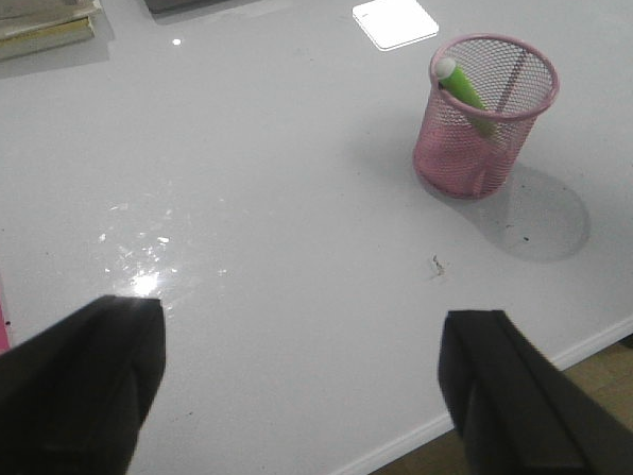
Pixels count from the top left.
Depth-wise, the point at (x=438, y=33) or the point at (x=366, y=385): which comes first? Reply in plain English.
The point at (x=366, y=385) is the nearer one.
Give me the direct distance from the point at (x=78, y=237) to the point at (x=366, y=160). Reply in plain English.
That's roughly 24.5 cm.
How far from the camera would you say the point at (x=482, y=45) is? Reply in plain English.
About 39.2 cm from the camera.
The point at (x=539, y=90) closer than 20 cm to the lens? True or false?
false
How far is the point at (x=366, y=160) from me, looking through this camera? Reply in plain English.
It's about 45.3 cm away.
Can you measure the point at (x=482, y=45) to the point at (x=539, y=90)? Reply in plain English.
It's about 5.5 cm.
What depth would a depth sensor at the camera report for the point at (x=491, y=401)? Reply in plain English.
The camera is 8.3 cm from the point at (x=491, y=401).
